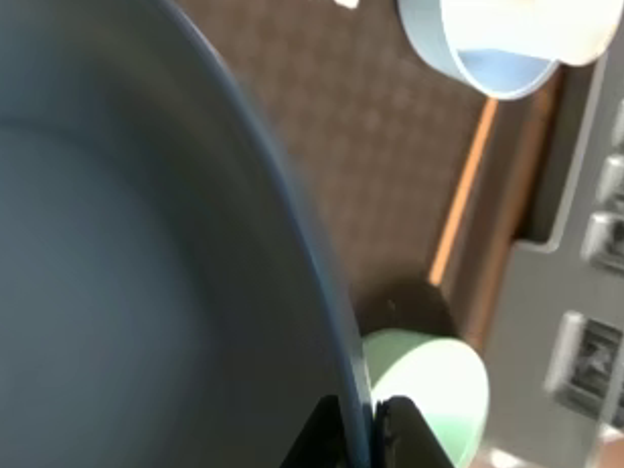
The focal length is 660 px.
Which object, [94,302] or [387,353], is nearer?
[94,302]

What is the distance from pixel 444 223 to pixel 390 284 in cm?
5.5

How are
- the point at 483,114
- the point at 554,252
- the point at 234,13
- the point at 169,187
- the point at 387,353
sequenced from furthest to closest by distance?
the point at 554,252 → the point at 483,114 → the point at 387,353 → the point at 234,13 → the point at 169,187

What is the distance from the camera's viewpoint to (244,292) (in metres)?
0.127

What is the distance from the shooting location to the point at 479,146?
422 mm

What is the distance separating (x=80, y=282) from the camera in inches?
5.72

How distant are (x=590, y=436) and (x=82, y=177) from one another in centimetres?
39.2

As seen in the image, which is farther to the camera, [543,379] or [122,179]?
[543,379]

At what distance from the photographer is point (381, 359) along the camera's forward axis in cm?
37.5

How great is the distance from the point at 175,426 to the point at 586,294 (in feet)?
1.177

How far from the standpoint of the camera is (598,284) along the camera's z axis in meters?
0.425

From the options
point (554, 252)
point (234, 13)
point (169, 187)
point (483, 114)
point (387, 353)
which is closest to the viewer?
point (169, 187)

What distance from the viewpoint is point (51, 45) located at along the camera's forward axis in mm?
126

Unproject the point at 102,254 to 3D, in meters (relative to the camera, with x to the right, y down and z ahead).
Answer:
(-0.044, 0.004, 0.142)

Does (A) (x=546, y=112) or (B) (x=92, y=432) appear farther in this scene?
(A) (x=546, y=112)

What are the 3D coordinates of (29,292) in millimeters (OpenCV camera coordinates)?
(-62, 13, 149)

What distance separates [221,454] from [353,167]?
9.69 inches

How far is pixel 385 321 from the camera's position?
1.352 feet

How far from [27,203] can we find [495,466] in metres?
0.442

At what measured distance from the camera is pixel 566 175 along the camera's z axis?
45.0 centimetres

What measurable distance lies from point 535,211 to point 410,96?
6.31 inches

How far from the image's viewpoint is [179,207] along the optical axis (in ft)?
0.429

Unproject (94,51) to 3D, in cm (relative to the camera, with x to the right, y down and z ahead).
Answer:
(-4.0, -3.4, 12.2)
